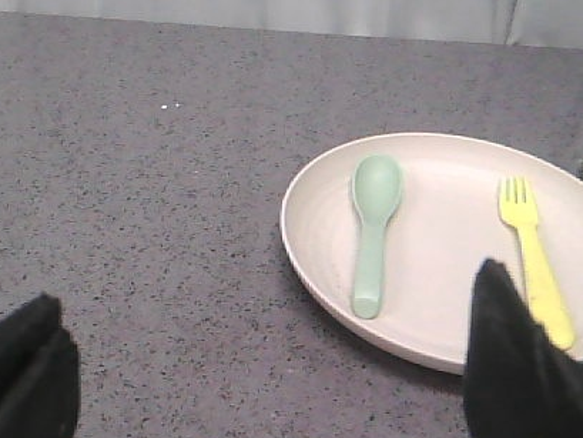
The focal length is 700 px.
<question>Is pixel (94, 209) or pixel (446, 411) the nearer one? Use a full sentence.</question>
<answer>In this photo, of pixel (94, 209) and pixel (446, 411), the one closer to the camera is pixel (446, 411).</answer>
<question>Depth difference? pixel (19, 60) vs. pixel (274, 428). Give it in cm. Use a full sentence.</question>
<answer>The additional distance from the camera to pixel (19, 60), beyond pixel (274, 428), is 29.9 cm.</answer>
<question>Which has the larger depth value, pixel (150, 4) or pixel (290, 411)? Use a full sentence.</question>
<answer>In terms of distance to the camera, between pixel (150, 4) and pixel (290, 411) the larger belongs to pixel (150, 4).</answer>
